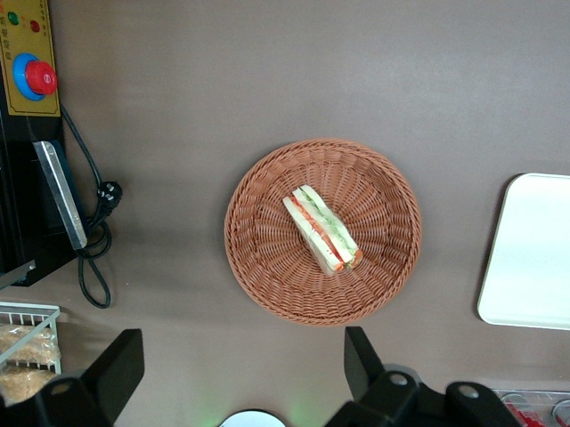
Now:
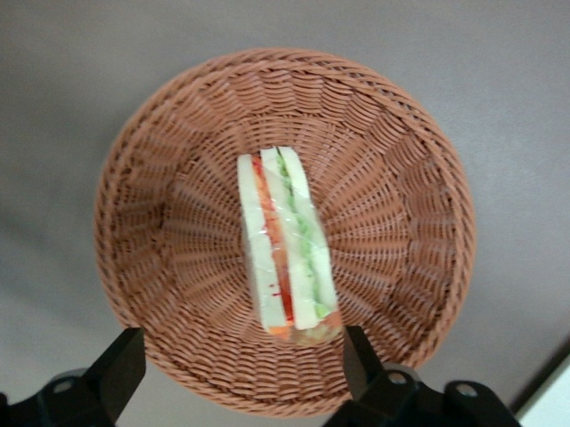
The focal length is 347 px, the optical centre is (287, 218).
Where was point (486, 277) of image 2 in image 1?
[434, 204]
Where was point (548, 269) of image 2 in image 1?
[464, 186]
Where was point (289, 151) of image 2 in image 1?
[306, 187]
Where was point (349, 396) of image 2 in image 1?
[388, 293]
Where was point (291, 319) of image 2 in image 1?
[341, 260]
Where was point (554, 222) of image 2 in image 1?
[454, 162]
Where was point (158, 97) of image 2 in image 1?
[238, 191]
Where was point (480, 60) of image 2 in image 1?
[379, 102]
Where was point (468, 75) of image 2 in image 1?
[377, 111]
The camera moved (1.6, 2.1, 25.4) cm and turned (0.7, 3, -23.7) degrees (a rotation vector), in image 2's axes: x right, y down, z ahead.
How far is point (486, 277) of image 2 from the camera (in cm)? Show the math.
In image 1: (434, 204)
Lens distortion: small
Corrected for the turn = (434, 204) rotated by (-0.7, -3, 23.7) degrees = (406, 264)
Shift in x = 406 − 486 = -80 px
Pixels from centre = 406 − 287 = 119 px
Depth = (focal length × move right − pixels from centre × move ahead) ÷ shift = (347 × 1.6 − 119 × 25.4) ÷ (-80) = (555.2 − 3022.6) ÷ (-80) = -2467.4 ÷ (-80) = 30.8 cm
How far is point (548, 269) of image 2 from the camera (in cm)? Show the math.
In image 1: (464, 186)
Lens distortion: small
Corrected for the turn = (464, 186) rotated by (-0.7, -3, 23.7) degrees = (439, 259)
Shift in x = 439 − 548 = -109 px
Pixels from centre = 439 − 287 = 152 px
Depth = (focal length × move right − pixels from centre × move ahead) ÷ shift = (347 × 1.6 − 152 × 25.4) ÷ (-109) = (555.2 − 3860.8) ÷ (-109) = -3305.6 ÷ (-109) = 30.3 cm
